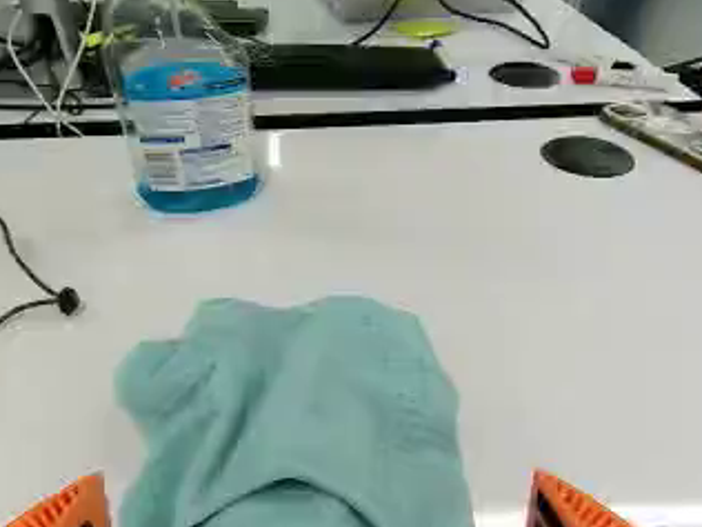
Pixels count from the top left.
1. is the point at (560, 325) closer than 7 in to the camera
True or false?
False
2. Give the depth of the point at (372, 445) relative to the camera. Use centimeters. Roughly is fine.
About 25 cm from the camera.
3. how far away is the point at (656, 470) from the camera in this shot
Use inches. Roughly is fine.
About 11 in from the camera.
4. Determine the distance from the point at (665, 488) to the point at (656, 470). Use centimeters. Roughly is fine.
My estimate is 1 cm.
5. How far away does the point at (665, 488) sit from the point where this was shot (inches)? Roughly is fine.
It's 11 in away.
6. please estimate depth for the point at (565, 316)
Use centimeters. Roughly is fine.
About 39 cm from the camera.
